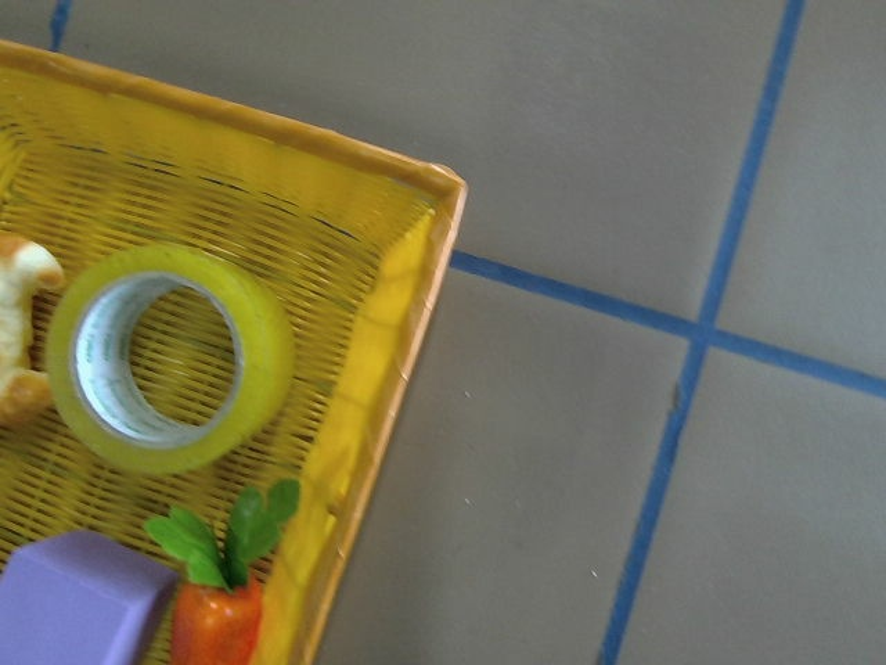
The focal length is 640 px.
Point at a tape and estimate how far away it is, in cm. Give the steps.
Position in the image: (100, 401)
Endpoints: (170, 245), (170, 471)
Size in the image = 471 − 245 = 226 px
Physical size ≈ 10.7 cm
Distance from the camera = focal length × physical size / size in the image = 640 × 10.7 / 226 = 30.3 cm
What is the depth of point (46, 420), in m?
0.354
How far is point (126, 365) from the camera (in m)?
0.347
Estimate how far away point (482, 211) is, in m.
0.355
